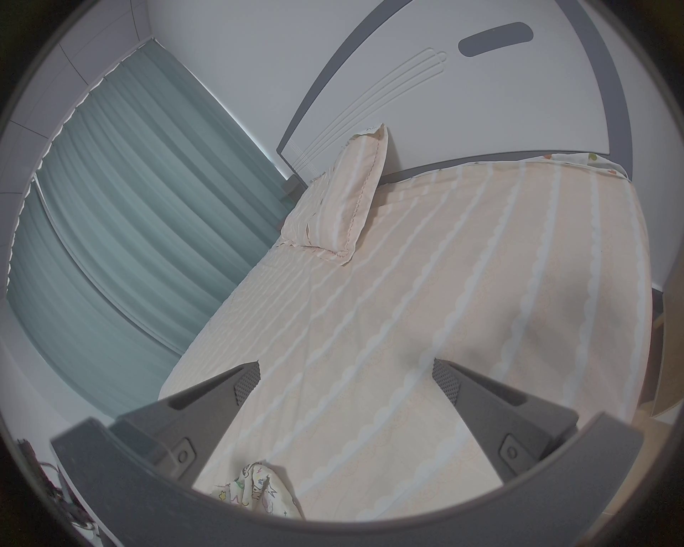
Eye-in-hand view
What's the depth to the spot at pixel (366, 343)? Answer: It's 26.1 cm away.
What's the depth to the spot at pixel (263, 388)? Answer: It's 32.0 cm away.
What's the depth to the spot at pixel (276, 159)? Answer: It's 120.4 cm away.
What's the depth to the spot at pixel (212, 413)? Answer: It's 5.1 cm away.
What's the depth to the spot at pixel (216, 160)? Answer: It's 111.3 cm away.
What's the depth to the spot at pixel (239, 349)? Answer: It's 49.8 cm away.
